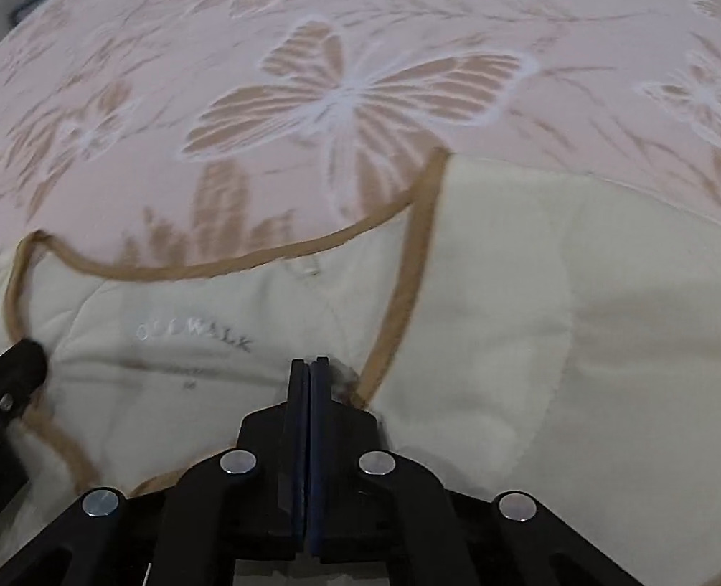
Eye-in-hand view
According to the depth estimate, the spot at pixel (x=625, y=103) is 148 millimetres from the camera.
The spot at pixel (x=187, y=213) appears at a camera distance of 156 millimetres.
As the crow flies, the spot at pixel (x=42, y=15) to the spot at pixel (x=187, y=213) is 739 millimetres.
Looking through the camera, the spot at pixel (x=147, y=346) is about 129 millimetres away.
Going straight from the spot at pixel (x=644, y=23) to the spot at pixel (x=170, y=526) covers 297 millimetres.
